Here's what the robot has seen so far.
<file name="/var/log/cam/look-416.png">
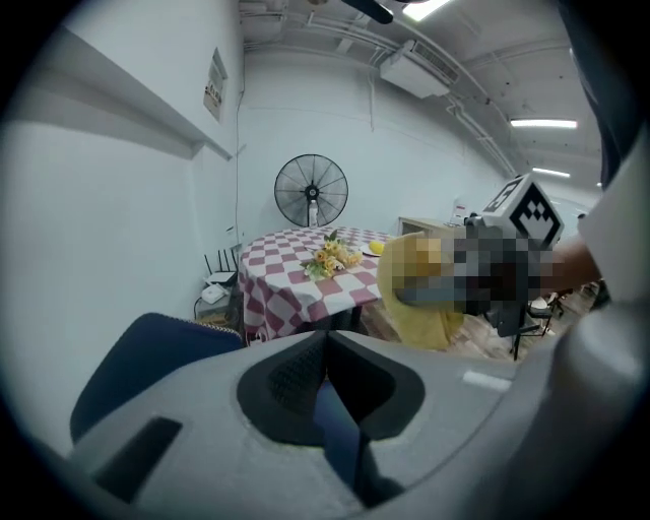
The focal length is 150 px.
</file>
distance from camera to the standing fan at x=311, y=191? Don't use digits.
One hundred sixty-two centimetres.
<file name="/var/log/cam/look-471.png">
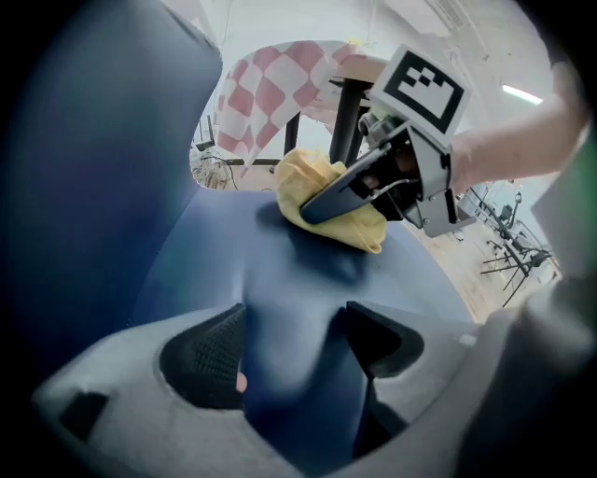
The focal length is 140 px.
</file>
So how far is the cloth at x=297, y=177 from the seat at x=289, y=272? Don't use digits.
Ten centimetres.
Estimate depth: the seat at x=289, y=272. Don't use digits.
Thirteen centimetres.
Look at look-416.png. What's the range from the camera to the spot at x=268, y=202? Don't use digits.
One hundred eighty-five centimetres.
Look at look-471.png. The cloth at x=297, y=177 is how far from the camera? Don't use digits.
Fourteen centimetres.
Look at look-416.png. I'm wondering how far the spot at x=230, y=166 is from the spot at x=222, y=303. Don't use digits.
One hundred fifty-nine centimetres.
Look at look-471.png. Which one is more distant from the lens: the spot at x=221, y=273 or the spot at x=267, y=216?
The spot at x=267, y=216.
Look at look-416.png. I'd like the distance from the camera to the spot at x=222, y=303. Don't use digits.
Ninety-one centimetres.
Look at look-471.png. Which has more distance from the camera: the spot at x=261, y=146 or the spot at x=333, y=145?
The spot at x=333, y=145.
